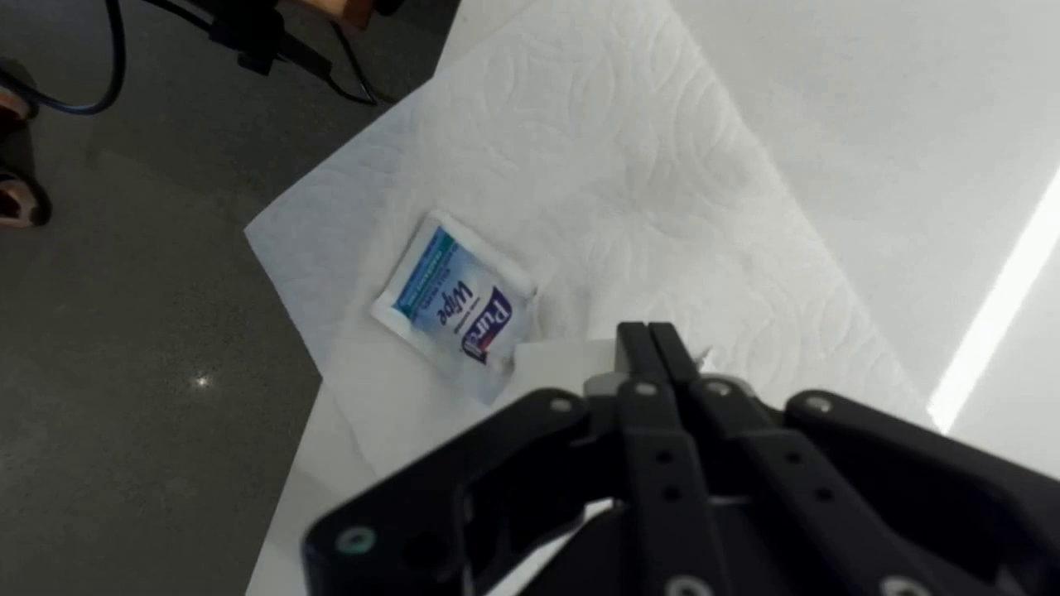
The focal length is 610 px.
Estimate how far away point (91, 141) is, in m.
1.29
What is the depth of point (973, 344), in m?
0.20
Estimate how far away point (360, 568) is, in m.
0.08
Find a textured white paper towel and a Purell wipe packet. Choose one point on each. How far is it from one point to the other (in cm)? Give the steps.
Textured white paper towel: at (572, 139), depth ≈ 21.1 cm
Purell wipe packet: at (450, 305), depth ≈ 22.0 cm
Difference across the image ≈ 7.2 cm
Depth difference = 22.0 − 21.1 = 0.9 cm
Straight-line distance = √(difference across the image² + depth difference²) = √(7.2² + 0.9²) = 7.3 cm
